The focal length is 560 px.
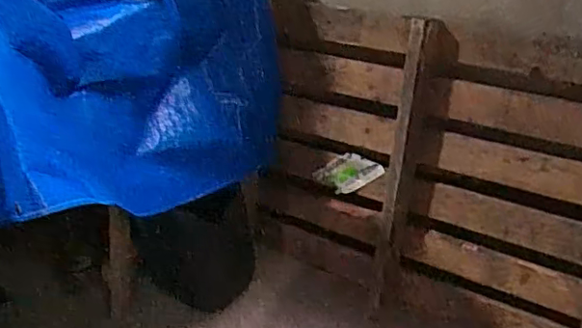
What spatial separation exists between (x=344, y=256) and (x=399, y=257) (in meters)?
0.14

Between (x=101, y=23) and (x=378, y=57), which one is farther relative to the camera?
(x=378, y=57)

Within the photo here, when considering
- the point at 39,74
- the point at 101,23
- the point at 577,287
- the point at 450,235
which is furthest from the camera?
the point at 450,235

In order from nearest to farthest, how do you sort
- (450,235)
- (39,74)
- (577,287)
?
(39,74) < (577,287) < (450,235)

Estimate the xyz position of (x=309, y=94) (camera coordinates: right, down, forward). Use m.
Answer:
(0.048, -0.178, 1.436)

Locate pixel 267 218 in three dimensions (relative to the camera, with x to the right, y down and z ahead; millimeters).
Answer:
(-64, 148, 1539)

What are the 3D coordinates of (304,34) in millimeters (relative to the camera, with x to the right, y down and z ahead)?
(32, -316, 1378)

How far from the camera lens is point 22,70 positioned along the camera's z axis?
864 millimetres

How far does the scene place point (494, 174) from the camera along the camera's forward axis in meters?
1.26

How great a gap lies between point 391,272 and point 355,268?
96mm

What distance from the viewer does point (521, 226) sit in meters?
1.26

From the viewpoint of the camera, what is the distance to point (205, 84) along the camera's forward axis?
49.76 inches

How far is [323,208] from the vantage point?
147.3 cm

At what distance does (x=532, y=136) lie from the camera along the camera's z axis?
1.20 m

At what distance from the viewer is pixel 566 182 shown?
1171 mm

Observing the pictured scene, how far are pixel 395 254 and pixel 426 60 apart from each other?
490 mm

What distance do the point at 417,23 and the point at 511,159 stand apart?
1.173ft

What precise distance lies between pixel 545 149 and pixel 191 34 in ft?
2.56

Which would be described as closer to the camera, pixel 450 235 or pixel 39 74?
pixel 39 74

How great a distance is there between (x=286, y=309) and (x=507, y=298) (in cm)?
53.7

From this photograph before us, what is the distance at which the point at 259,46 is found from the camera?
1.31 meters

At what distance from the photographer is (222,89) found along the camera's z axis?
1.29 meters

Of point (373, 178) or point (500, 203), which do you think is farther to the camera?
point (373, 178)
